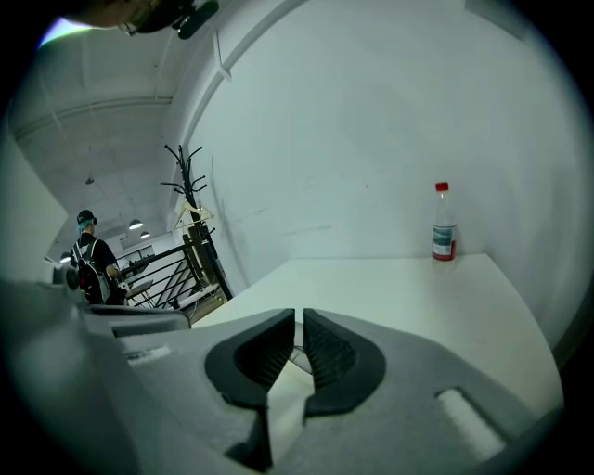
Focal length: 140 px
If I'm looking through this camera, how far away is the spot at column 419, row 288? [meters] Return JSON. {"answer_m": 0.269}
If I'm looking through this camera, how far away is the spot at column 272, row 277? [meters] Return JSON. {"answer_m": 0.596}
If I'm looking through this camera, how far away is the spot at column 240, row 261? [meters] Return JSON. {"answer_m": 1.175}
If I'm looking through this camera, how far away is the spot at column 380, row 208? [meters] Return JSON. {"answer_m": 0.427}
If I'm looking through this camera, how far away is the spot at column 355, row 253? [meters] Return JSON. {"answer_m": 0.529}
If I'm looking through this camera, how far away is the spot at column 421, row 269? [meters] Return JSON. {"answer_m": 0.327}
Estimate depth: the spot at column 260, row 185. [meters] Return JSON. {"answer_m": 0.741}
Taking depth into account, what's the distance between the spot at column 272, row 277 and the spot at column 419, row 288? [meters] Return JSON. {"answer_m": 0.528}
